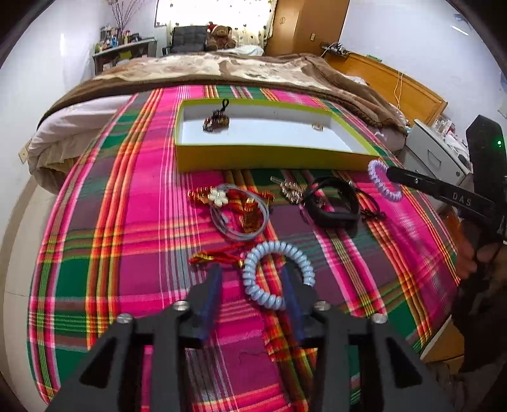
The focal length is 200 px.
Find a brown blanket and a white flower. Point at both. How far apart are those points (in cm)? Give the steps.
Brown blanket: pixel (307, 73), depth ≈ 119.5 cm
White flower: pixel (217, 196), depth ≈ 15.5 cm
Difference in the image plane ≈ 123.5 cm
Depth difference = 119.5 − 15.5 = 104.0 cm
Total distance = √(difference in the image plane² + depth difference²) = √(123.5² + 104.0²) = 161.5 cm
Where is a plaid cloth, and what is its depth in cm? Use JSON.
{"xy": [124, 230], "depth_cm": 13.9}
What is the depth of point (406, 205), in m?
0.232
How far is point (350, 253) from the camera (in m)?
0.162
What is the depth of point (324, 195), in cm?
20.5
